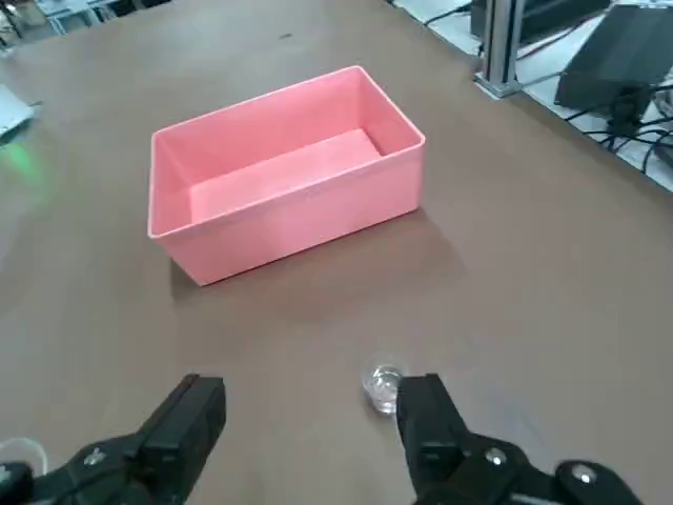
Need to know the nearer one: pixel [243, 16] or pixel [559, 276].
pixel [559, 276]
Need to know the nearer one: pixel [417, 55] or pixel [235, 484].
pixel [235, 484]
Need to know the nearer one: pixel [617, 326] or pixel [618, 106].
pixel [617, 326]
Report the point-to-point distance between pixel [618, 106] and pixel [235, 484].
roughly 65.8 centimeters
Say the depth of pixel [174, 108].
roughly 86.5 centimeters
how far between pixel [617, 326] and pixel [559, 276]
roughly 7.1 centimeters
